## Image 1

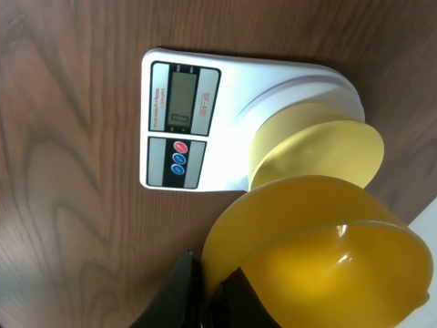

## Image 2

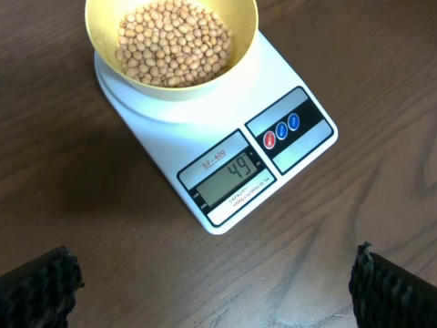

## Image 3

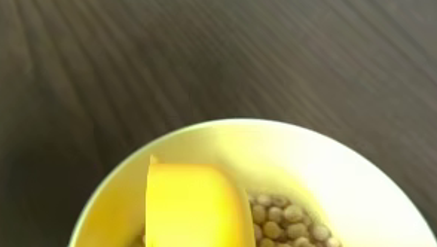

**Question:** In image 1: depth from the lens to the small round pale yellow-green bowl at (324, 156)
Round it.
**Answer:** 9 inches

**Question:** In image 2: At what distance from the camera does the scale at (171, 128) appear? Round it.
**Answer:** 10 inches

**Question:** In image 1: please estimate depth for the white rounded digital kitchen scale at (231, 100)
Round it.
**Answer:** 10 inches

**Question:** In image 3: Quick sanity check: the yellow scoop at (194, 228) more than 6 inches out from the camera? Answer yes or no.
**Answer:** no

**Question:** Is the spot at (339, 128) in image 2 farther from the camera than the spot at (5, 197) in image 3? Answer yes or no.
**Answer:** yes

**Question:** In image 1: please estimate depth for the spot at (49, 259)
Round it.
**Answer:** 15 inches

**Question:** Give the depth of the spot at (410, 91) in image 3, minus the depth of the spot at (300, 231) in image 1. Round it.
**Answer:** 9 inches

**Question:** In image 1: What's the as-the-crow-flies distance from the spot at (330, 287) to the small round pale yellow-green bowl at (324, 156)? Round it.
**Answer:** 6 inches

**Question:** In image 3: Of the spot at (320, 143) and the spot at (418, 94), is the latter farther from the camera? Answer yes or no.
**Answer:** yes

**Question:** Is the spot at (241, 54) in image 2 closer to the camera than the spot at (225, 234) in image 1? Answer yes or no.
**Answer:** no

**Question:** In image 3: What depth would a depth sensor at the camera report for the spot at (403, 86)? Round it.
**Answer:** 12 inches

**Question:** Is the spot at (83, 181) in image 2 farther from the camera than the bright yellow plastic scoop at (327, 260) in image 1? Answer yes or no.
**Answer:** yes

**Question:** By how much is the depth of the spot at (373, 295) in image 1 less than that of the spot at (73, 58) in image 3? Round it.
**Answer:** 8 inches

